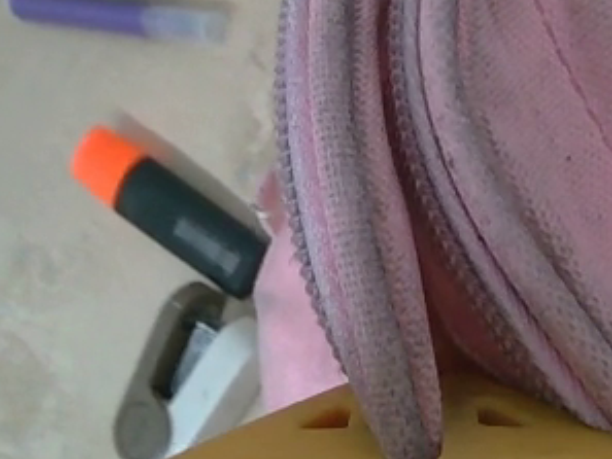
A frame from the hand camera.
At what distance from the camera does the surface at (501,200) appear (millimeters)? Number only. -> 87
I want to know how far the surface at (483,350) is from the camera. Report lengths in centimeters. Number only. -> 9
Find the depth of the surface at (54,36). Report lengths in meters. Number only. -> 0.40
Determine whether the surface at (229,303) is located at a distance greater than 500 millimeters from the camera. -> no
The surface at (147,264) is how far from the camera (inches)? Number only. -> 14
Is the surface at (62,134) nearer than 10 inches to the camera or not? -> no
